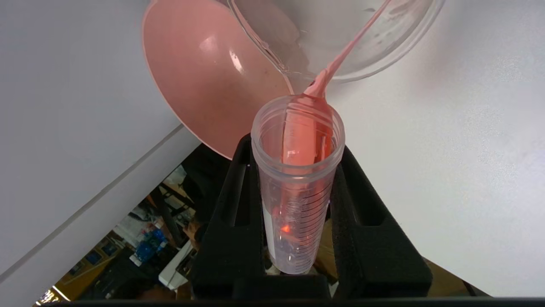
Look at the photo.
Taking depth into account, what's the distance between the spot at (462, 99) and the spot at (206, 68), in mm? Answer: 214 mm.
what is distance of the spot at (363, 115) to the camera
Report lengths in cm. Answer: 24.8 cm.
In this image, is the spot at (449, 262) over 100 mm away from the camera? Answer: Yes.
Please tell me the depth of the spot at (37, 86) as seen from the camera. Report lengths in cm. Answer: 22.8 cm.
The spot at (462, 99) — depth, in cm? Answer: 19.2 cm.
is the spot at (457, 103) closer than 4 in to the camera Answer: No.
